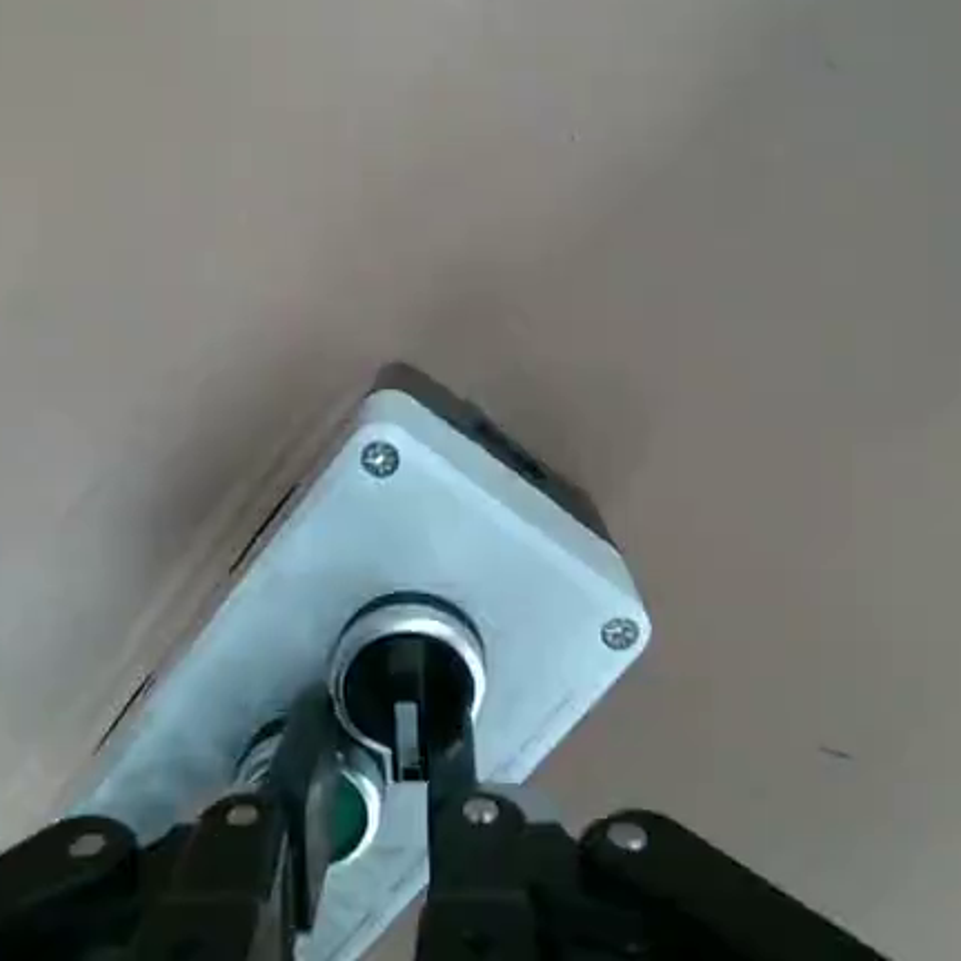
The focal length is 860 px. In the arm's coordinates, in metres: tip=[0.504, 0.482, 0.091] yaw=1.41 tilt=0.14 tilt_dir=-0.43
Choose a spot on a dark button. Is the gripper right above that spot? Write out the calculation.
Dark button: pixel (408, 646)
Where the gripper would land: (385, 732)
Error right in the picture ≈ 0.004 m
Error up in the picture ≈ 0.015 m
Picture right, in the arm's axes = (cos(yaw), sin(yaw)) = (cos(1.41), sin(1.41)) = (0.160, 0.987)
Picture up, in the arm's axes = (-sin(yaw), cos(yaw)) = (-0.987, 0.160)
Move = error right * picture right + error up * picture up = 0.004 * (0.160, 0.987) + 0.015 * (-0.987, 0.160) = (-0.014, 0.006) m
Target = tip + move = (0.504, 0.482) + (-0.014, 0.006) = (0.490, 0.488) m
Distance to move = sqrt((-0.014)^2 + 0.006^2) = 0.015 m
Lined up (within 0.02 m)? 0.015 < 0.02, so yes
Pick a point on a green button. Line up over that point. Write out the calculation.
Green button: pixel (350, 810)
Where the gripper would land: (385, 732)
Error right in the picture ≈ -0.006 m
Error up in the picture ≈ -0.016 m
Picture right, in the arm's axes = (cos(yaw), sin(yaw)) = (cos(1.41), sin(1.41)) = (0.160, 0.987)
Picture up, in the arm's axes = (-sin(yaw), cos(yaw)) = (-0.987, 0.160)
Move = error right * picture right + error up * picture up = -0.006 * (0.160, 0.987) + (-0.016) * (-0.987, 0.160) = (0.015, -0.008) m
Target = tip + move = (0.504, 0.482) + (0.015, -0.008) = (0.519, 0.474) m
Distance to move = sqrt(0.015^2 + (-0.008)^2) = 0.017 m
Lined up before moving (within 0.02 m)? 0.017 < 0.02, so yes
